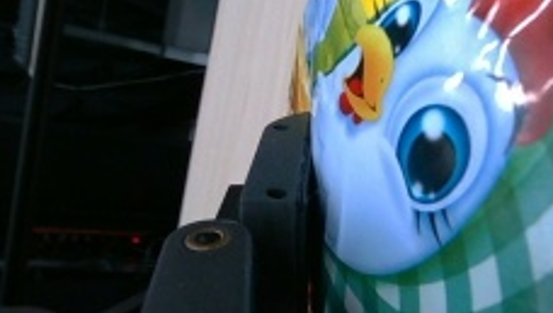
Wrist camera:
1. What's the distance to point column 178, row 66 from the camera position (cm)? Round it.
about 182 centimeters
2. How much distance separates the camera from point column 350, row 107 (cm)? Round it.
about 8 centimeters
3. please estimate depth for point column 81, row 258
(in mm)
about 2020 millimeters
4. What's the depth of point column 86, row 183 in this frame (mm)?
about 1941 millimeters
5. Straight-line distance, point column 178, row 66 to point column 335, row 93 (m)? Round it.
about 1.78 meters
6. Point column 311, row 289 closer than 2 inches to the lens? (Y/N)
N
